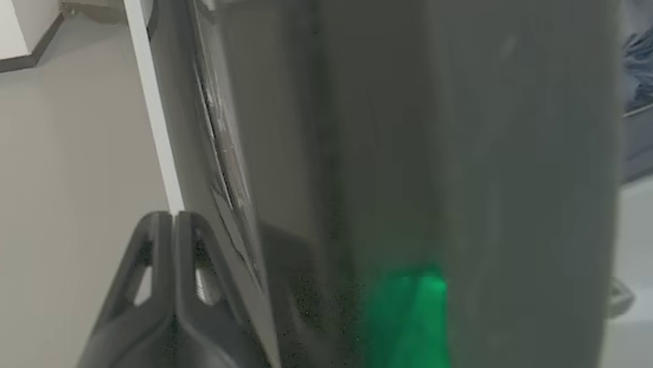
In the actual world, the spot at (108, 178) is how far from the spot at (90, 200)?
6.4 centimetres
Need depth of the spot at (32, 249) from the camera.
81.2 centimetres
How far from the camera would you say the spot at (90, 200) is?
91.2 centimetres
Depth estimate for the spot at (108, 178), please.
96.4 centimetres
